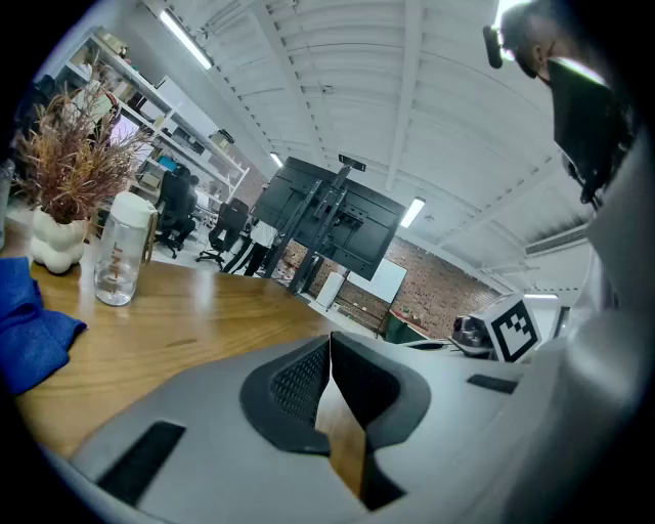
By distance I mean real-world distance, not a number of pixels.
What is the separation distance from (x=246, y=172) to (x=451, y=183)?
360.1 centimetres

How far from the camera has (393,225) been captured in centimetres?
112.0

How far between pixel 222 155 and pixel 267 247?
2.073 meters

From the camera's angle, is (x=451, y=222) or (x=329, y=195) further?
(x=451, y=222)

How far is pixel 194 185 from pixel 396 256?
4051 mm

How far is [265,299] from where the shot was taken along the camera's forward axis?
49.9 centimetres

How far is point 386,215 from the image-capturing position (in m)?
1.129

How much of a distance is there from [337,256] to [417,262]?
3174 millimetres

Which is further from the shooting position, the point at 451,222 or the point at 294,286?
the point at 451,222

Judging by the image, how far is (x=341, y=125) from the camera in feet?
5.962

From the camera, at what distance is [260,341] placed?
0.936ft

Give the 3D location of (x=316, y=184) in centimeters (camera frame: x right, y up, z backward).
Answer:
(-9.3, 55.8, -107.3)

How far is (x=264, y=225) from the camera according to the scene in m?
1.590

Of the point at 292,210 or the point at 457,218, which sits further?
the point at 457,218

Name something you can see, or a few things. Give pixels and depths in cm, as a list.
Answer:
- wooden table [205, 307]: 26.9 cm

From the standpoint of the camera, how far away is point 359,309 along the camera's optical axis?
3405mm

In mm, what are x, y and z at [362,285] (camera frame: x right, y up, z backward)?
(769, -574, -3491)

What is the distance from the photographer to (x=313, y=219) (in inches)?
43.59
